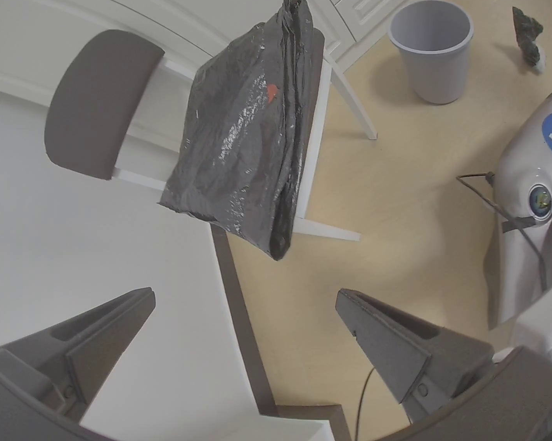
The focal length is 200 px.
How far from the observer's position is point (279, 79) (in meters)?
0.24

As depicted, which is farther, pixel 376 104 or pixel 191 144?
pixel 376 104

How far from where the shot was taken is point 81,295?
0.40 meters

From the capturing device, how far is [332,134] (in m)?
0.71

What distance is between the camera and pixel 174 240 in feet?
2.50

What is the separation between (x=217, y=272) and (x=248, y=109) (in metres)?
0.73

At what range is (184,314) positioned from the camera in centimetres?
63.4

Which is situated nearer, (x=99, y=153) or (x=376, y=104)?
(x=99, y=153)

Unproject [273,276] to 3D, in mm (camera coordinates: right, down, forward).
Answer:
(-7, 223, 797)

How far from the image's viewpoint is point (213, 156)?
28.9cm

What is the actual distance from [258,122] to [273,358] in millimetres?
833

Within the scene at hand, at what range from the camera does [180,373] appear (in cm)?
51.4

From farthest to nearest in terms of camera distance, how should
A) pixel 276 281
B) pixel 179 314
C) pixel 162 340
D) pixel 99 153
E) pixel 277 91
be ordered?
pixel 276 281
pixel 179 314
pixel 162 340
pixel 99 153
pixel 277 91

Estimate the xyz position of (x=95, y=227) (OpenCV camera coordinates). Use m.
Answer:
(-0.593, 0.043, 0.508)

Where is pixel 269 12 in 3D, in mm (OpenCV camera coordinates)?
(7, -600, 402)

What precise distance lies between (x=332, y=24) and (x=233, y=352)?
1.23 metres

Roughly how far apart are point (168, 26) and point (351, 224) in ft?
2.62

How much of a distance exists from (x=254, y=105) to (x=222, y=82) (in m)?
0.19

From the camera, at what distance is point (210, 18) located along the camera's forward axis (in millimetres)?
363

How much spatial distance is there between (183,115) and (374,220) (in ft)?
2.38

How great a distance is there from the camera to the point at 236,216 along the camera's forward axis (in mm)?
258

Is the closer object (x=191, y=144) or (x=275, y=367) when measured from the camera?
(x=191, y=144)

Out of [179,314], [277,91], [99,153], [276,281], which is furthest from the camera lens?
[276,281]
